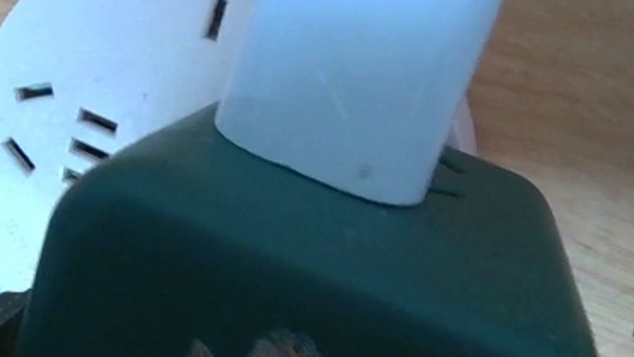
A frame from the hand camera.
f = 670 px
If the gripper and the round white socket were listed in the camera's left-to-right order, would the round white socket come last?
No.
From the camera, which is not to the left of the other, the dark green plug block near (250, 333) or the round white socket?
The dark green plug block.
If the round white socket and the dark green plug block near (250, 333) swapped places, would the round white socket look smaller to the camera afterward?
No.
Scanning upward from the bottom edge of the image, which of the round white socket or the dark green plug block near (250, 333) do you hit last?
The round white socket.
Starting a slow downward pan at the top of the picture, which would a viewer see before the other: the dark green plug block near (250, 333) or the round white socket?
The round white socket.
